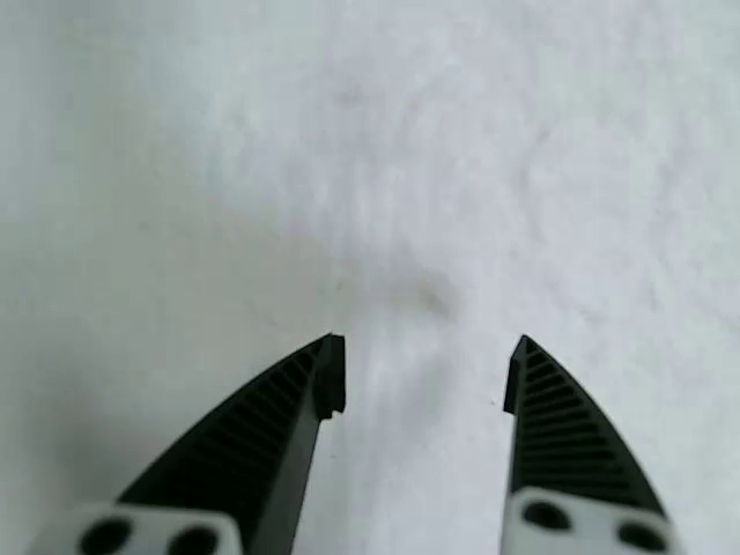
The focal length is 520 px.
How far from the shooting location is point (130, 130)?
15.9cm

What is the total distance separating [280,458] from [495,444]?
8.3 cm

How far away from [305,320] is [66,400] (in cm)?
8.8

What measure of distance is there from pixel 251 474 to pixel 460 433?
0.083 meters

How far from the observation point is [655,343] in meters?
0.142

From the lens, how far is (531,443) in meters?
0.093

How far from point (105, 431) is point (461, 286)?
0.415ft

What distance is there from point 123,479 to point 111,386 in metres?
0.032

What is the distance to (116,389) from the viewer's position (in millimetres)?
172

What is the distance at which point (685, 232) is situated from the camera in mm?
137

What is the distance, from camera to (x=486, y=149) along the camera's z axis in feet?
0.469

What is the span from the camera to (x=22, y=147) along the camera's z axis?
0.545ft

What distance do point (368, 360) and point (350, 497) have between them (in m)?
0.044

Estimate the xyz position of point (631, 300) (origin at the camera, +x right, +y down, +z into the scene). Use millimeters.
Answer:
(71, 6, 142)

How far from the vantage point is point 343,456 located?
16.1 cm

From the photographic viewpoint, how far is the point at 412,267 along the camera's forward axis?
15.0 centimetres

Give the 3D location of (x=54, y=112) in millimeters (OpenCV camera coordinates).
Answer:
(-98, -51, 163)

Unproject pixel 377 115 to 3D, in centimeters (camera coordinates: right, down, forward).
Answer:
(0.2, -4.5, 14.7)
